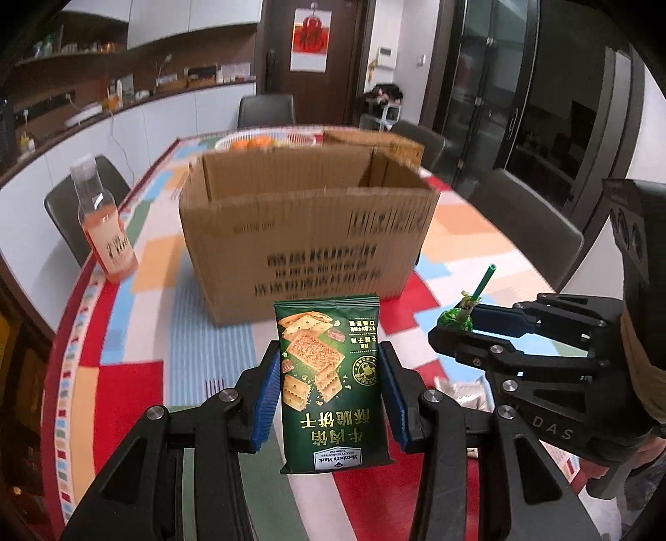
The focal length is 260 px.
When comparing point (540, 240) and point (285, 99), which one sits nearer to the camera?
point (540, 240)

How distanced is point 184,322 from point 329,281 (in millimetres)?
179

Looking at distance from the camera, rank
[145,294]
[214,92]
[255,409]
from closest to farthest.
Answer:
[255,409], [145,294], [214,92]

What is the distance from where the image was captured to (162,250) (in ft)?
1.149

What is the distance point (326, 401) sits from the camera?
10.0 centimetres

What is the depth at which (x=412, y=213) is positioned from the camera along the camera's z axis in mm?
223

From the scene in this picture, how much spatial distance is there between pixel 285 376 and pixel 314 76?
8.451 ft

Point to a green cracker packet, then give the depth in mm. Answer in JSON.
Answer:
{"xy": [331, 387], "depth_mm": 102}

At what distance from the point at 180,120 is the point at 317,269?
197.6 cm

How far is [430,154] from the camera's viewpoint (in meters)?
0.745

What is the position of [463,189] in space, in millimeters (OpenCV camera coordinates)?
(964, -679, 1590)

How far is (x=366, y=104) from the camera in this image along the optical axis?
76.33 inches

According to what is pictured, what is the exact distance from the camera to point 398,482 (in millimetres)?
170

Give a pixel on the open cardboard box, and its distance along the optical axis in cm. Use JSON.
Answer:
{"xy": [308, 241], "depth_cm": 21.5}

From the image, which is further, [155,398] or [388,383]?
[155,398]

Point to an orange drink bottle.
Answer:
[104,233]

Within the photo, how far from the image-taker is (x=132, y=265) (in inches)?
11.98

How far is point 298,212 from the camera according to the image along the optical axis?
0.628 feet

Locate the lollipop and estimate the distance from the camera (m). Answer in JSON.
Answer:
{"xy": [456, 318], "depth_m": 0.149}

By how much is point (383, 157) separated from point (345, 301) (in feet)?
0.841

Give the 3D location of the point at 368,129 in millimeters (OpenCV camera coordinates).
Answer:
(353, -1429, 2053)
